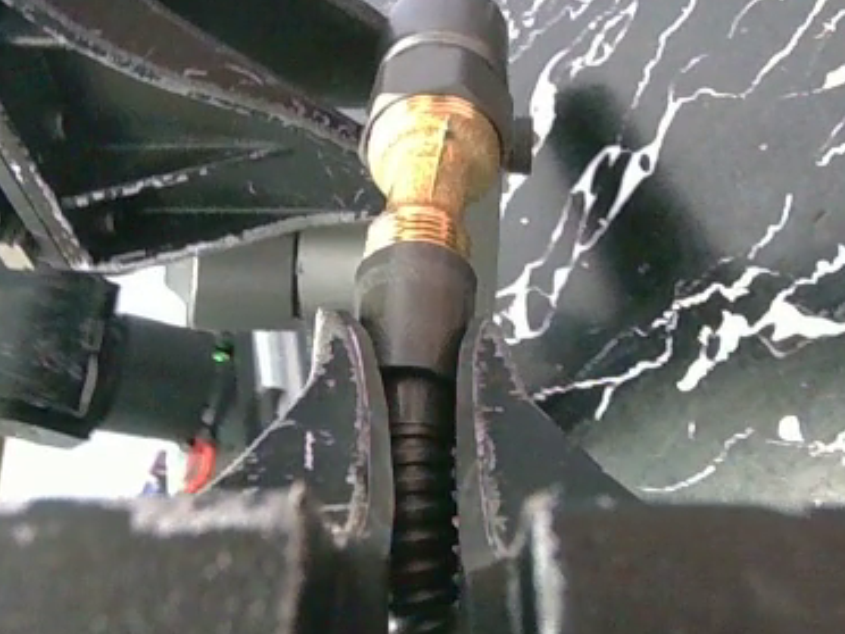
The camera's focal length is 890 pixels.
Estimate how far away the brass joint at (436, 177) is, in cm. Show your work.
True size ~ 2.3 cm
Opposite edges: (373, 177), (496, 177)
Size in pixels = 496 - 373 = 123 px
Depth = focal length * true size / size in pixels = 890 * 2.3 / 123 = 16.6 cm
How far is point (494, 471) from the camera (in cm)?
8.5
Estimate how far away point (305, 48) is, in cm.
21.4
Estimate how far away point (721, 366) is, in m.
0.232
